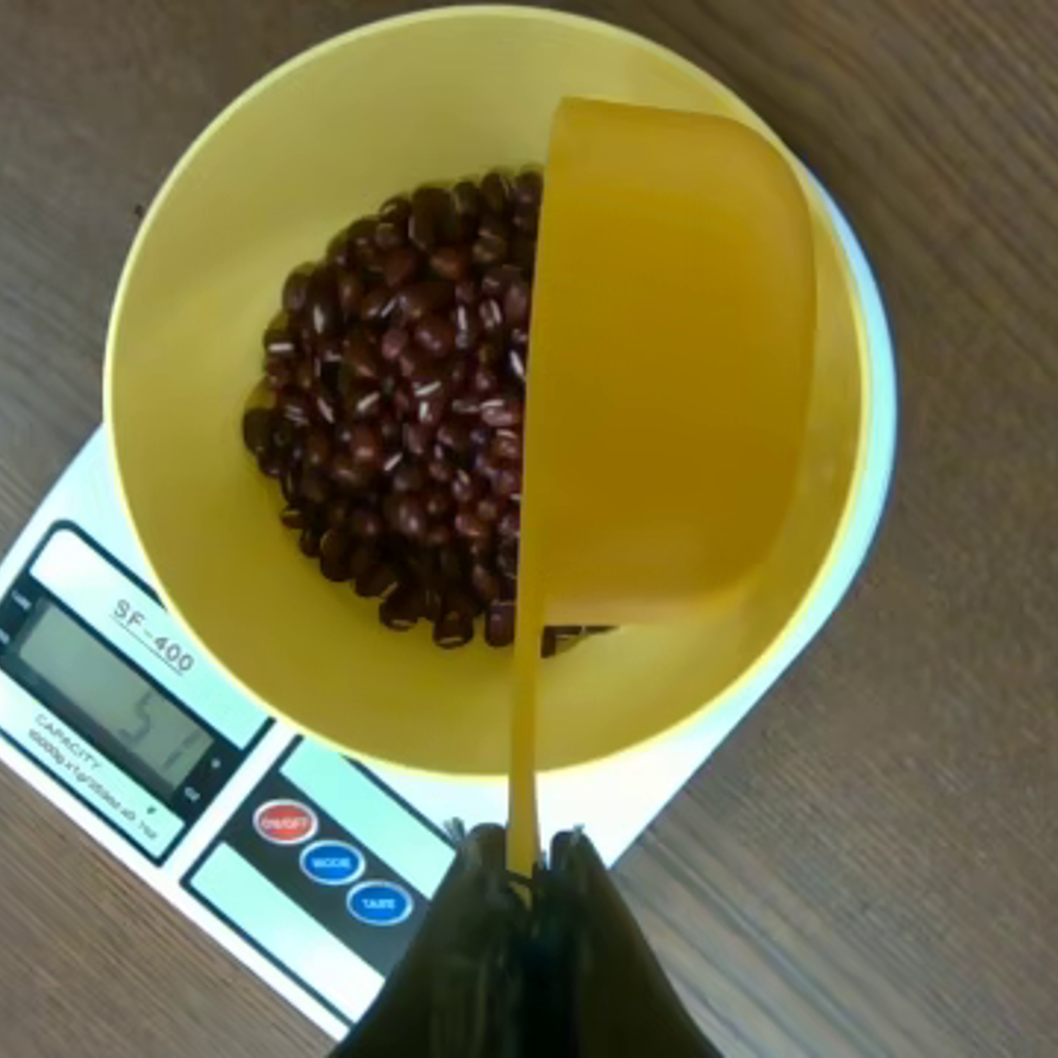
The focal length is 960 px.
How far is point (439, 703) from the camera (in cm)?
17.1
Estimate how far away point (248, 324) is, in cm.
17.7
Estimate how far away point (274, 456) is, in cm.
18.3
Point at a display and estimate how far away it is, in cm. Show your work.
Position in the image: (95, 680)
Edges: (30, 620), (188, 765)
Span in pixels = √((188 - 30)² + (765 - 620)²) = 214 px
Real span ≈ 5.0 cm
Distance from the camera = focal length · real span / span in pixels = 960 · 5.0 / 214 = 22.4 cm
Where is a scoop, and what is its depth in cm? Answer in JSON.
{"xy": [677, 277], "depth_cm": 9.5}
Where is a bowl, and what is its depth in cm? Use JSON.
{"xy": [409, 104], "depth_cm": 16.0}
